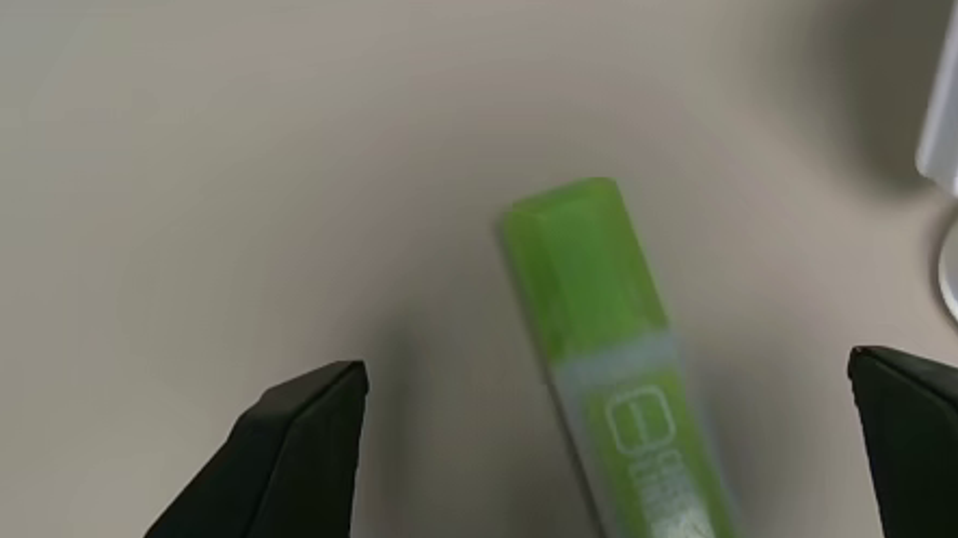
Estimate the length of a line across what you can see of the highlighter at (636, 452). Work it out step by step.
Real span ≈ 2.4 cm
Endpoints: (583, 472), (703, 429)
Apparent span = √((703 - 583)² + (472 - 429)²) = 127 px
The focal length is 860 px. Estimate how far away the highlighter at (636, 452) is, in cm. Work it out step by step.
Depth = focal length · real span / apparent span = 860 · 2.4 / 127 = 16.3 cm
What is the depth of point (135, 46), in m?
0.185
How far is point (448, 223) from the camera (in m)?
0.177
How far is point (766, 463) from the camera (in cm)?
16.9
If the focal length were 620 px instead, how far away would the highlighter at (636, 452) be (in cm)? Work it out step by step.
Depth = focal length · real span / apparent span = 620 · 2.4 / 127 = 11.7 cm
